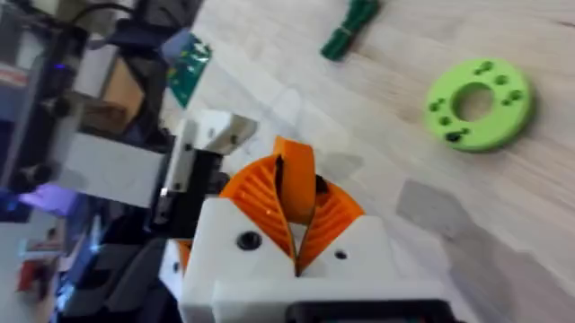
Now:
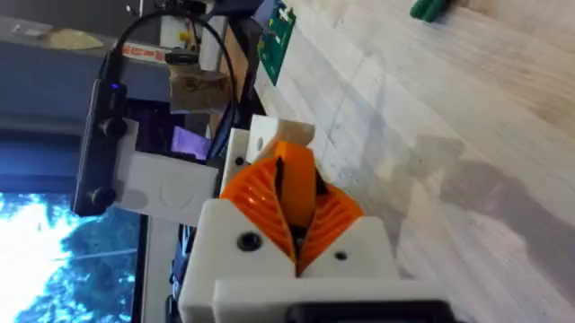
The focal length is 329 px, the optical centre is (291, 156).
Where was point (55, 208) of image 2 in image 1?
out of view
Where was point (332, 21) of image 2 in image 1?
[251, 57]
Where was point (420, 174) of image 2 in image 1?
[325, 167]
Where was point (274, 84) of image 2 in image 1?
[184, 107]
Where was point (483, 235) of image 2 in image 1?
[371, 201]
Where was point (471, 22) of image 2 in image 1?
[360, 63]
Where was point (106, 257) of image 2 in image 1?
out of view
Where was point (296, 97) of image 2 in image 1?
hidden
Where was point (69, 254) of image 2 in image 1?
out of view
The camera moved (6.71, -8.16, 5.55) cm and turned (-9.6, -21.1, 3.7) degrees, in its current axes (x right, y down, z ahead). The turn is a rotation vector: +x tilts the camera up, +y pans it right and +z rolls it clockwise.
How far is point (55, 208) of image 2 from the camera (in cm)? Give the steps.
In image 1: out of view, so can't triangulate
Depth ≈ 366.2 cm
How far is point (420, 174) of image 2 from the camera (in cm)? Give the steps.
In image 1: (325, 167)
Lens distortion: small
With the camera's turn undone = (325, 167) rotated by (9.6, 21.1, -3.7) degrees = (459, 102)
Parallax in y = 102 − 174 = -72 px
Pixels from centre = 102 − 156 = -54 px
Depth = (focal length × move down − pixels from centre × move ahead) / parallax = (329 × (-8.16) − (-54) × 5.55) / (-72) = (-2684.64 − (-299.7)) / (-72) = -2384.94 / (-72) = 33.1 cm
